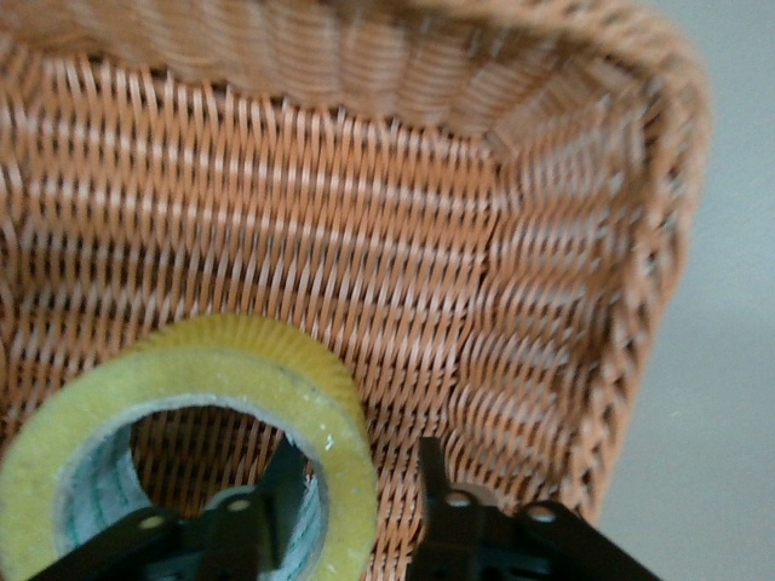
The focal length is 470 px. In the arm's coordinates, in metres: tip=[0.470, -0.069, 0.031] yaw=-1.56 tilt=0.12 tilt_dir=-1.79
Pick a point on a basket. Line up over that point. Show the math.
Basket: pixel (448, 187)
Spot straight below the gripper: (359, 462)
Offset right in the image ≈ 0.037 m
Offset up in the image ≈ 0.097 m
Image right, in the arm's axes = (cos(yaw), sin(yaw)) = (cos(-1.56), sin(-1.56)) = (0.011, -1.000)
Image up, in the arm's axes = (-sin(yaw), cos(yaw)) = (1.000, 0.011)
Move = offset right * image right + offset up * image up = 0.037 * (0.011, -1.000) + 0.097 * (1.000, 0.011) = (0.097, -0.036) m
Target = tip + move = (0.470, -0.069) + (0.097, -0.036) = (0.567, -0.105) m
Distance to move = sqrt(0.097^2 + (-0.036)^2) = 0.103 m
Lined up before the move (within 0.02 m)? 0.103 >= 0.02, so no
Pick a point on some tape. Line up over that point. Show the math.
Tape: pixel (68, 477)
Spot straight below the gripper: (359, 462)
Offset right in the image ≈ -0.087 m
Offset up in the image ≈ 0.010 m, ignoring height (the point only appears below the landing spot because of the viewpoint)
Image right, in the arm's axes = (cos(yaw), sin(yaw)) = (cos(-1.56), sin(-1.56)) = (0.011, -1.000)
Image up, in the arm's axes = (-sin(yaw), cos(yaw)) = (1.000, 0.011)
Move = offset right * image right + offset up * image up = -0.087 * (0.011, -1.000) + 0.010 * (1.000, 0.011) = (0.009, 0.087) m
Target = tip + move = (0.470, -0.069) + (0.009, 0.087) = (0.479, 0.018) m
Distance to move = sqrt(0.009^2 + 0.087^2) = 0.087 m
Lined up before the move (within 0.02 m)? 0.087 >= 0.02, so no
